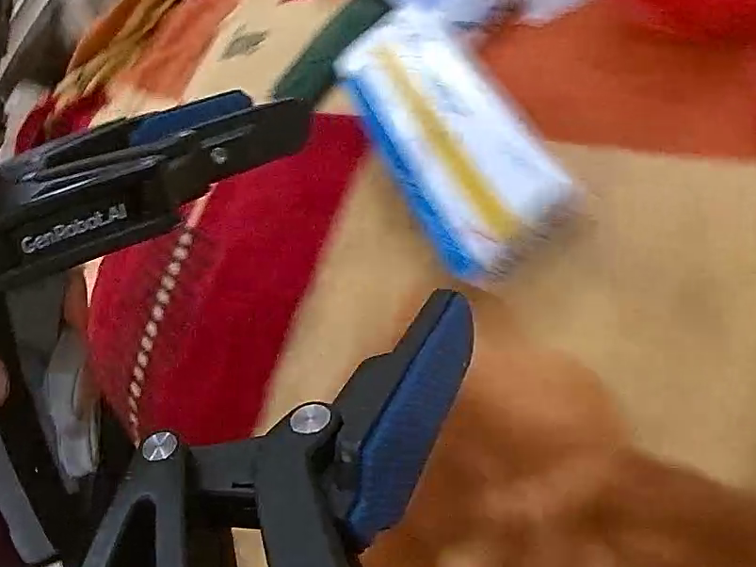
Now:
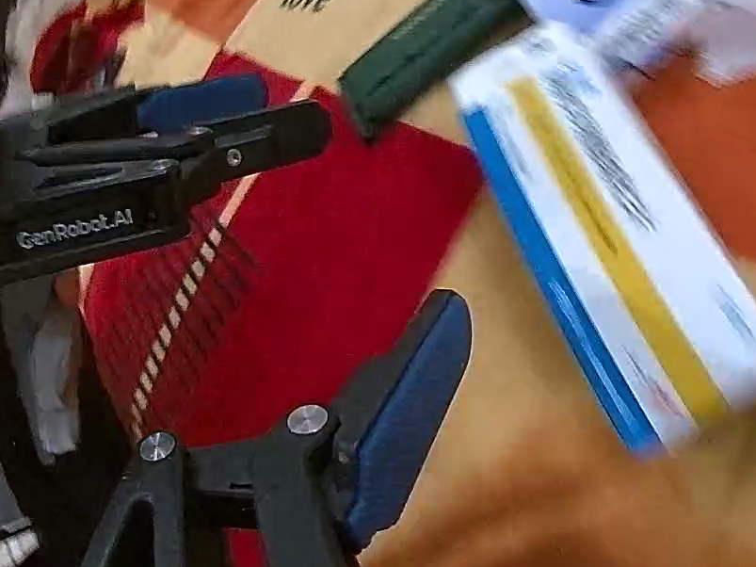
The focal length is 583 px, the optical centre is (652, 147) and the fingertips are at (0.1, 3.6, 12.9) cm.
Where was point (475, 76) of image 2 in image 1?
[351, 54]
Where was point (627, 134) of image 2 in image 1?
[452, 62]
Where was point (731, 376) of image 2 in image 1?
[522, 201]
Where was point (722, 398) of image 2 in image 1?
[519, 221]
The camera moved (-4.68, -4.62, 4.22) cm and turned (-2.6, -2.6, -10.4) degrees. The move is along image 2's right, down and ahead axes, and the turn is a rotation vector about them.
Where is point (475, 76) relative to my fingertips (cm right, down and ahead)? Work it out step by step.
Match in image 1: (351, 54)
Lens distortion: too large to triangulate
Depth ≈ 17.3 cm
Right of the camera ≈ -5.4 cm
Down from the camera ≈ -2.2 cm
From the fingertips = (right, down, depth) - fingertips = (-5.4, -2.2, 17.3) - (0.1, 3.6, 12.9) = (-5.5, -5.8, 4.4) cm
If I closed now, would that point be between the fingertips? no
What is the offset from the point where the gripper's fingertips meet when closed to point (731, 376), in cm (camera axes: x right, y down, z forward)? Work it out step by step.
Match in image 1: (522, 201)
Lens distortion: small
With the camera's turn undone = (522, 201) rotated by (2.6, 2.6, 10.4) degrees = (545, 153)
Shift in y = 153 - 376 = -223 px
Pixels from centre = 153 - 147 = 6 px
Depth = (focal length * move down - pixels from centre * move ahead) / shift = (583 * (-4.62) - 6 * 4.22) / (-223) = (-2693.46 - 25.32) / (-223) = -2718.78 / (-223) = 12.2 cm
Right of the camera ≈ 1.8 cm
Down from the camera ≈ 5.1 cm
From the fingertips = (right, down, depth) - fingertips = (1.8, 5.1, 12.2) - (0.1, 3.6, 12.9) = (1.7, 1.5, -0.7) cm
If I closed now, would that point be between the fingertips? maybe
